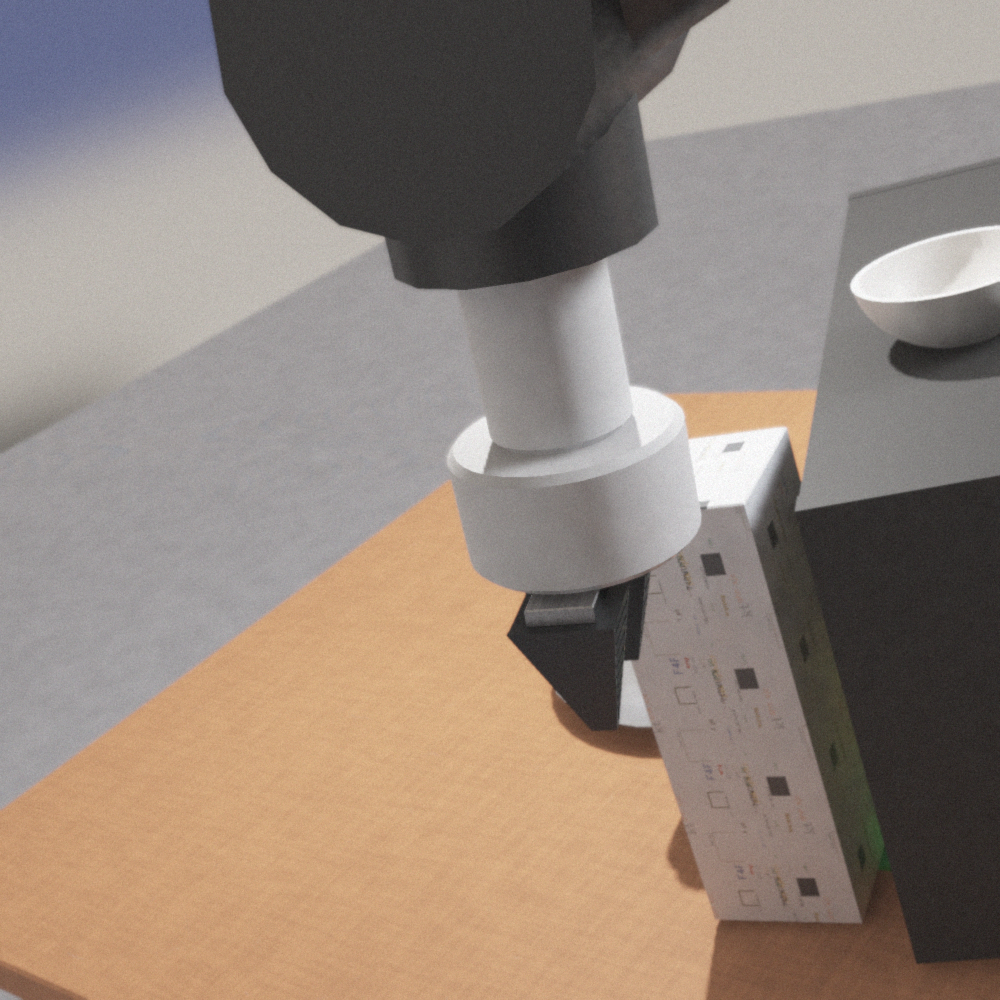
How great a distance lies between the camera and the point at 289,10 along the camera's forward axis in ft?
1.262

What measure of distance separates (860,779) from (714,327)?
3315mm

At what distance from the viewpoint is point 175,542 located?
3731 mm

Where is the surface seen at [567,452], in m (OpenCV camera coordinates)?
(0.020, -0.014, 0.457)

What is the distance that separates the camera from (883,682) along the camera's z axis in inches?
22.85

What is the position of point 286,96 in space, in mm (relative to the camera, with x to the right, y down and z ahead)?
(-55, -104, 396)

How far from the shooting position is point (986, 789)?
1.936 ft

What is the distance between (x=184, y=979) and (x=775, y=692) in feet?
1.184

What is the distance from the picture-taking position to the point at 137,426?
15.912 ft

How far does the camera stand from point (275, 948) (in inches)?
31.11

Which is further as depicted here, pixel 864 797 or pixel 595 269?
pixel 864 797

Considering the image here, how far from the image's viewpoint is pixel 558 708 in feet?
3.022

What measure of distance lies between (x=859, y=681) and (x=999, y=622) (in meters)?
0.057

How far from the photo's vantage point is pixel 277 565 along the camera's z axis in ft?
11.085

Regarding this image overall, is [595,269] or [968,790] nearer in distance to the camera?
[595,269]

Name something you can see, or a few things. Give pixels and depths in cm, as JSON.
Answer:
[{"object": "box", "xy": [756, 700], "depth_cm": 63.2}]

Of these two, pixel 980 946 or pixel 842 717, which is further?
pixel 842 717

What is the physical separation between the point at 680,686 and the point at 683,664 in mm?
11
